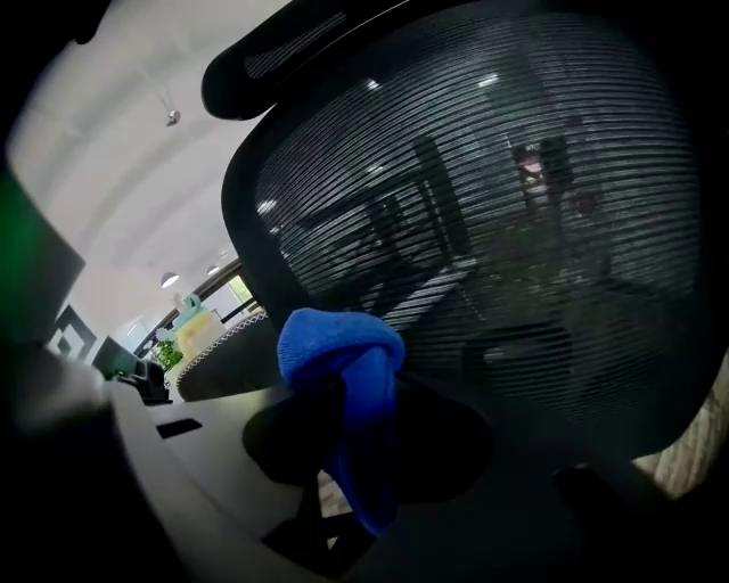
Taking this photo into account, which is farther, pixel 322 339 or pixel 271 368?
pixel 271 368

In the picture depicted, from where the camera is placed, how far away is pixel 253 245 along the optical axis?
17.4cm

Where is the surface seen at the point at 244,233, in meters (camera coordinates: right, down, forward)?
(-0.147, -0.066, 0.172)

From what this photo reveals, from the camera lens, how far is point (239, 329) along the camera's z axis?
0.767 feet

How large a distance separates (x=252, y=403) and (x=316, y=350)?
3.5 cm

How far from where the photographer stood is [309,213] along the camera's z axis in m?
0.143

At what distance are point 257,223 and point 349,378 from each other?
192 mm

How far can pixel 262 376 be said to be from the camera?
0.853 ft

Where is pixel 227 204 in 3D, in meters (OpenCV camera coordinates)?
(-0.175, -0.106, 0.165)

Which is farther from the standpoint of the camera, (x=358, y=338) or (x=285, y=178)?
(x=285, y=178)

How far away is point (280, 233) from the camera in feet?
0.545

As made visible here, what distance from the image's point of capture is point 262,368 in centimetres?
25.8

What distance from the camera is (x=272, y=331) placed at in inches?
10.16

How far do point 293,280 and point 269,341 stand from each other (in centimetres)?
15.0

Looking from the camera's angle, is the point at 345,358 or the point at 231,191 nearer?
the point at 345,358

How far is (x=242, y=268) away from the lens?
0.812 m

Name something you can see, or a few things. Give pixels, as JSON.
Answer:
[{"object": "cloth", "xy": [343, 349]}, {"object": "mesh", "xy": [490, 228]}]
